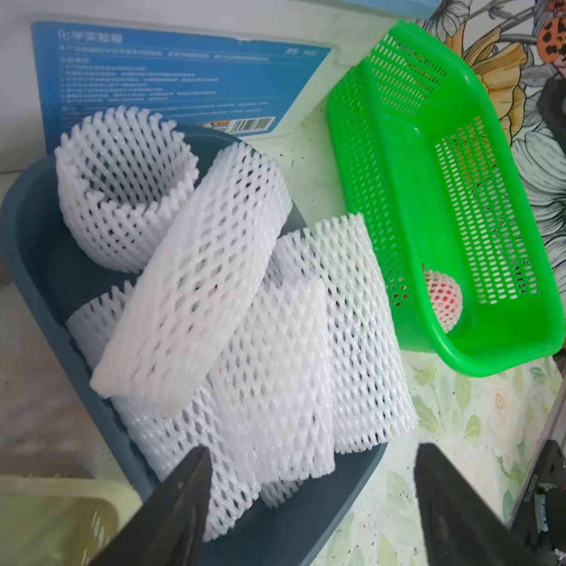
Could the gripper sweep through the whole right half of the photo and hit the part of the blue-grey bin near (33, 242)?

No

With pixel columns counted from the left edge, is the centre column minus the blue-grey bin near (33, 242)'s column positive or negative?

Positive

